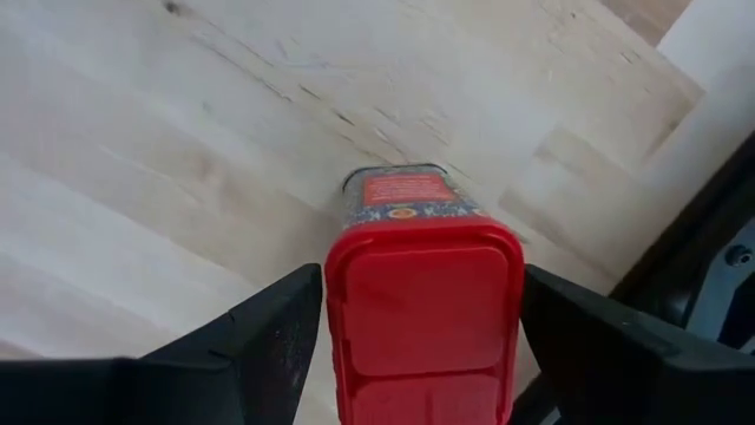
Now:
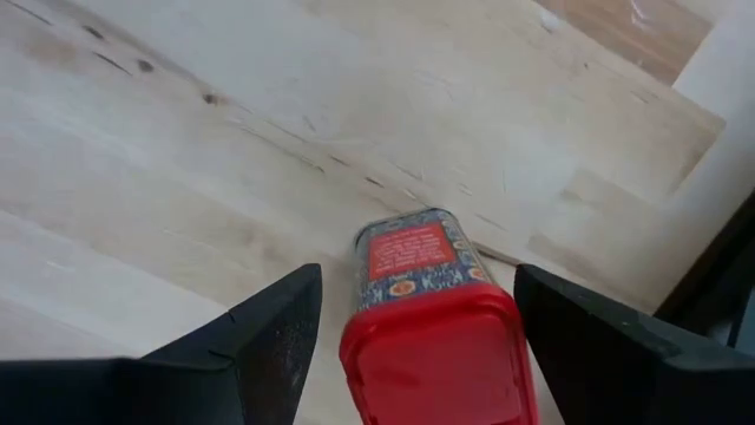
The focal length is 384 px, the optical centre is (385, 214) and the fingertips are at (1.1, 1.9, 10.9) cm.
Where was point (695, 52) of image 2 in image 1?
[682, 13]
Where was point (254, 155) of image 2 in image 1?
[218, 77]
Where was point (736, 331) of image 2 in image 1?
[694, 300]
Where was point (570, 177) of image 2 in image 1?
[548, 136]
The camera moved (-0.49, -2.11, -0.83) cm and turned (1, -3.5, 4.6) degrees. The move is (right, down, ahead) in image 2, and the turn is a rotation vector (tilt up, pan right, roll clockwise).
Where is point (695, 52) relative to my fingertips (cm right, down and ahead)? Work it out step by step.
Same point in image 1: (682, 13)
Lens distortion: small
Corrected for the turn = (682, 13) rotated by (-1, 3.5, -4.6) degrees = (700, -13)
Parallax in y = -13 − 52 = -65 px
Pixels from centre = -13 − 214 = -227 px
Depth = (focal length × move down − pixels from centre × move ahead) / parallax = (384 × (-2.11) − (-227) × (-0.83)) / (-65) = (-810.24 − 188.41) / (-65) = -998.65 / (-65) = 15.4 cm
Right of the camera ≈ 12.6 cm
Down from the camera ≈ -6.6 cm
From the fingertips = (right, down, depth) − fingertips = (12.6, -6.6, 15.4) − (1.1, 1.9, 10.9) = (11.5, -8.5, 4.5) cm
If I closed now, would that point be between the fingertips? no
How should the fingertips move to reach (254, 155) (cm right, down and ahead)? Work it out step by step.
Same point in image 1: (218, 77)
Lens distortion: small
Corrected for the turn = (218, 77) rotated by (-1, 3.5, -4.6) degrees = (236, 100)
Parallax in y = 100 − 155 = -55 px
Pixels from centre = 100 − 214 = -114 px
Depth = (focal length × move down − pixels from centre × move ahead) / parallax = (384 × (-2.11) − (-114) × (-0.83)) / (-55) = (-810.24 − 94.62) / (-55) = -904.86 / (-55) = 16.5 cm
Right of the camera = (x − centre x) × depth / focal length = (254 − 385) × 16.5 / 384 = -5.6 cm
Down from the camera = (y − centre y) × depth / focal length = (155 − 214) × 16.5 / 384 = -2.5 cm
From the fingertips = (right, down, depth) − fingertips = (-5.6, -2.5, 16.5) − (1.1, 1.9, 10.9) = (-6.7, -4.4, 5.6) cm
If I closed now, would that point be between the fingertips? no
